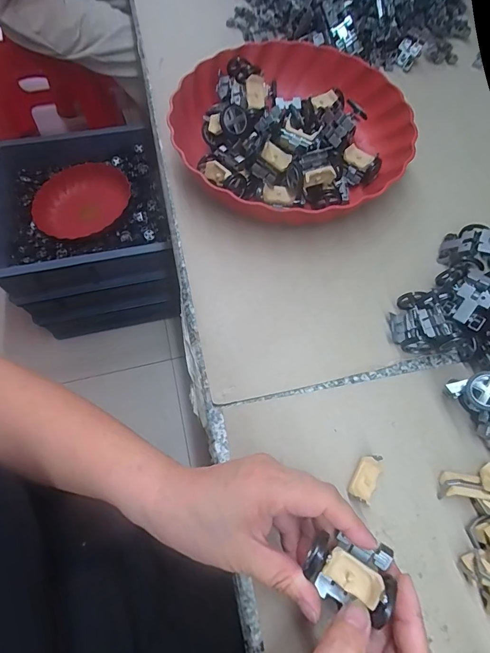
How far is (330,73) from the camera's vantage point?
1.477 ft

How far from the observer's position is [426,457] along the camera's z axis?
29.4cm

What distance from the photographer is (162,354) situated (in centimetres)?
113.4

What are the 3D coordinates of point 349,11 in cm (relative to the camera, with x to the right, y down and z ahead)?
(13.9, -41.8, 50.2)

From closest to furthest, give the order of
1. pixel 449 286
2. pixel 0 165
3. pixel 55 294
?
1. pixel 449 286
2. pixel 55 294
3. pixel 0 165

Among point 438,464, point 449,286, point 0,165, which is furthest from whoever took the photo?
point 0,165

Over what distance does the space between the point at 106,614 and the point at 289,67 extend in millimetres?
570

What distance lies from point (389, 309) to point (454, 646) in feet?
0.801

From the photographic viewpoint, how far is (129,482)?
0.813 ft

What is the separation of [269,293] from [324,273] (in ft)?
0.189

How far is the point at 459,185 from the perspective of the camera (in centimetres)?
56.1

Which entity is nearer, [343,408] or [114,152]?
[343,408]

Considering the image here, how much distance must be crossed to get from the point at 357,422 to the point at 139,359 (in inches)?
36.26

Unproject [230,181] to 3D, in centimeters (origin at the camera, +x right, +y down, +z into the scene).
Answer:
(-1.3, -13.4, 35.0)

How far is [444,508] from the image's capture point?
0.916ft

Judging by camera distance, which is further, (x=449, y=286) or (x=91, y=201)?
(x=91, y=201)

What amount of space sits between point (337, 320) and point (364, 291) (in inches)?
1.62

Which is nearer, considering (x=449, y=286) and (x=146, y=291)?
(x=449, y=286)

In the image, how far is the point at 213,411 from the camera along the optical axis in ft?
0.996

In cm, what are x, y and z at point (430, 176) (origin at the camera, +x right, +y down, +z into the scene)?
(27.7, -22.4, 56.3)

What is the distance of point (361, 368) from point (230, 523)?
0.169 meters

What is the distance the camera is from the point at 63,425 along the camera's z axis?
0.857 ft

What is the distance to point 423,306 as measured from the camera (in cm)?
32.8
